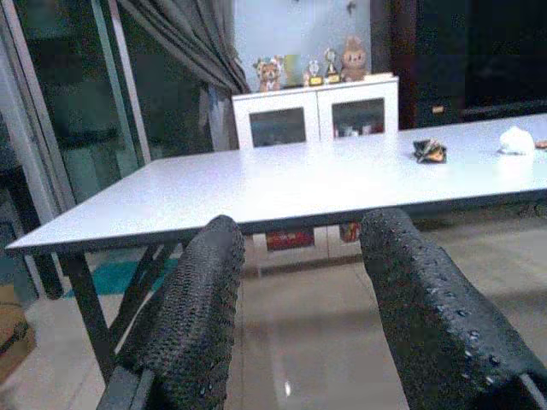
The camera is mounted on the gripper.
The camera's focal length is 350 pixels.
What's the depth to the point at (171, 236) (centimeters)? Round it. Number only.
53
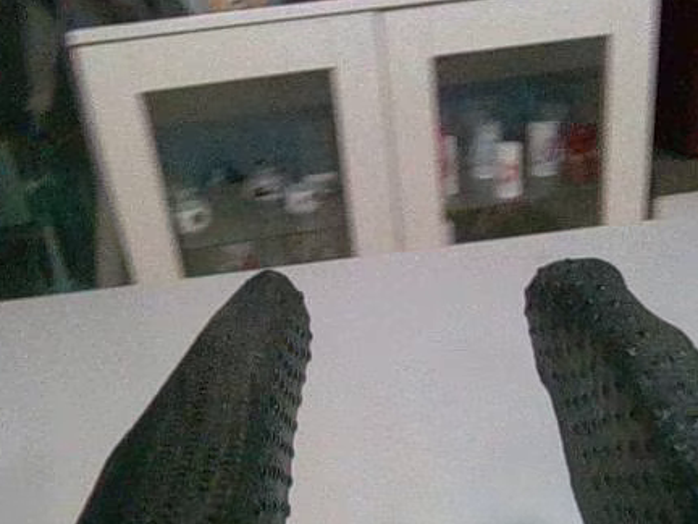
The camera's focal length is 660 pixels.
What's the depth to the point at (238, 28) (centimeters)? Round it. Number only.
79
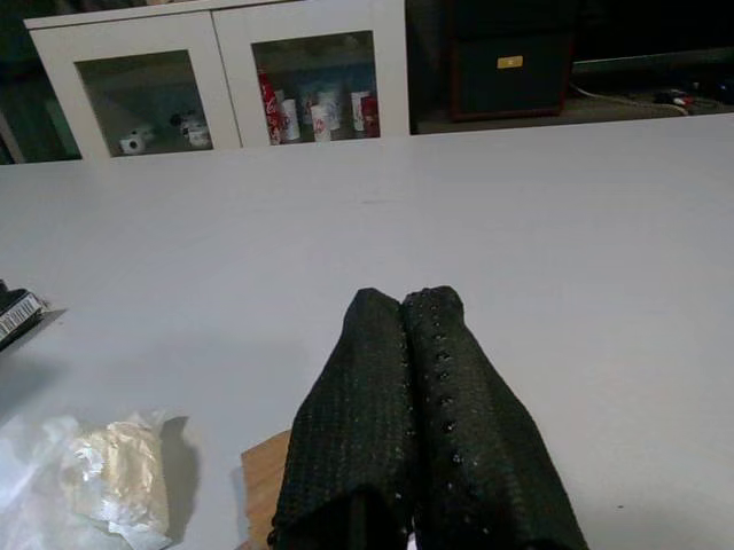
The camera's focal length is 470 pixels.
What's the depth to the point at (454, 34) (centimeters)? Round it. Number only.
90
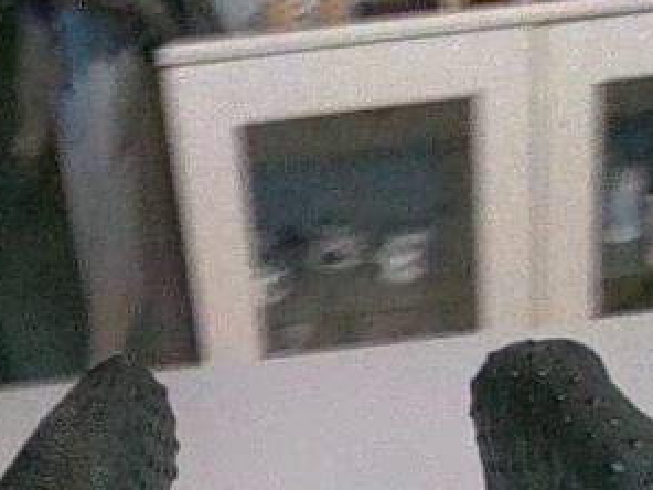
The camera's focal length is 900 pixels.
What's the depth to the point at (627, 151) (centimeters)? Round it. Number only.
100
